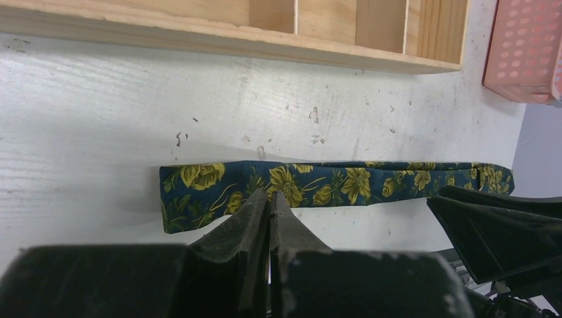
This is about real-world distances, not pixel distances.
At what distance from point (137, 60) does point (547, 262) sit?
0.317 m

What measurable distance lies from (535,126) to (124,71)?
83.6 centimetres

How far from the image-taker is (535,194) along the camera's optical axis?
2.093ft

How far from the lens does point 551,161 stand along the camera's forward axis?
62.5cm

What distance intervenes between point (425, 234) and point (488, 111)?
0.255 meters

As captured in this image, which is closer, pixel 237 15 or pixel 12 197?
pixel 12 197

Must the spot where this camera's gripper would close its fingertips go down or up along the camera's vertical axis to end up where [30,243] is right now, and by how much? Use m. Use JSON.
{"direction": "down", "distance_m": 0.023}

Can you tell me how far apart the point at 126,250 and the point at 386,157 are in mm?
317

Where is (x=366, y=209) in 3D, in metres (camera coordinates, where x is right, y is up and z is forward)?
(0.094, -0.050, 0.311)

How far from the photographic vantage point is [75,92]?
14.1cm

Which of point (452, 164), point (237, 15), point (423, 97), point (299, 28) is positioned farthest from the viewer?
point (452, 164)

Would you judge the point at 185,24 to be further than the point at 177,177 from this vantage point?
No

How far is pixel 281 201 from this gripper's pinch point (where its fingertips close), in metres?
0.027

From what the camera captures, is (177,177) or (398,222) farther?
(398,222)

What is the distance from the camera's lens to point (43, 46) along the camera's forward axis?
0.131 meters

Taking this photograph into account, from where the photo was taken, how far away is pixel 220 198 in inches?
7.48

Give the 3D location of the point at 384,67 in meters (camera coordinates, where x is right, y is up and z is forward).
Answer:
(0.095, 0.086, 0.258)

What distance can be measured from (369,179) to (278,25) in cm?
17.3

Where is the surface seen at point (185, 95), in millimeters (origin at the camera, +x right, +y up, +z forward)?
(-57, 41, 174)

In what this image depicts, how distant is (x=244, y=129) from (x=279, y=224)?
120 mm

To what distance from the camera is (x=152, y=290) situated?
0.100 feet

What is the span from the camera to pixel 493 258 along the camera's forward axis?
24.6 cm

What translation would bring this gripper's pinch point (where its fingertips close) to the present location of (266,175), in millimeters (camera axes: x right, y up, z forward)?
(-4, 8, 56)

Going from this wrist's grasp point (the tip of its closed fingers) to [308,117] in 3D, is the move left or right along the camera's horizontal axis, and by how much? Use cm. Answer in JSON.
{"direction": "right", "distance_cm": 2.9}

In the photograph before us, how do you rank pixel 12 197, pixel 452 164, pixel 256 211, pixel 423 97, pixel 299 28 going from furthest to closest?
1. pixel 452 164
2. pixel 423 97
3. pixel 299 28
4. pixel 12 197
5. pixel 256 211

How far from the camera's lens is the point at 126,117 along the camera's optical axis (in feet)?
0.514

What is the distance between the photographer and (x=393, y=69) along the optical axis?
274mm
